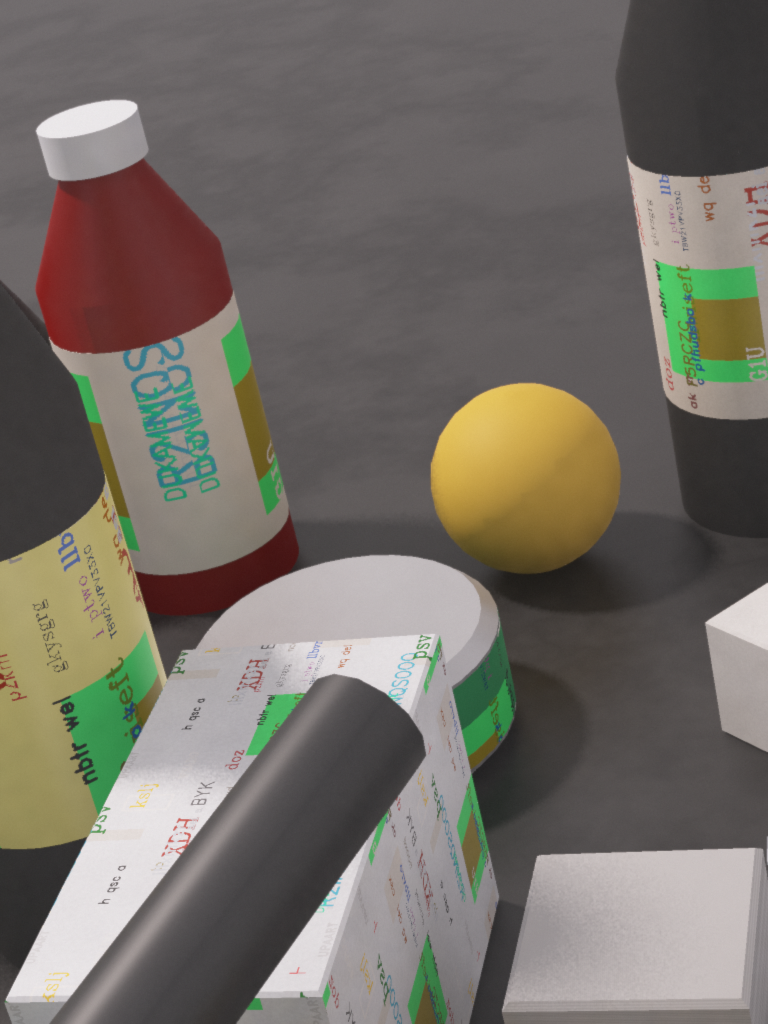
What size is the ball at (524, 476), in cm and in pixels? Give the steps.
Real span ≈ 5.6 cm
Edge pixels: (465, 405), (586, 551)
Apparent span = √((586 − 465)² + (551 − 405)²) = 190 px
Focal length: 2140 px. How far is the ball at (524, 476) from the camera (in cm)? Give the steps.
Distance = focal length × real span ÷ apparent span = 2140 × 5.6 ÷ 190 = 63.1 cm
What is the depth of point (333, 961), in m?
0.388
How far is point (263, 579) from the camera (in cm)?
66.9
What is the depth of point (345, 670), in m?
0.473
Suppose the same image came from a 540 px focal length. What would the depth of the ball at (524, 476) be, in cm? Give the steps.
Distance = focal length × real span ÷ apparent span = 540 × 5.6 ÷ 190 = 15.9 cm
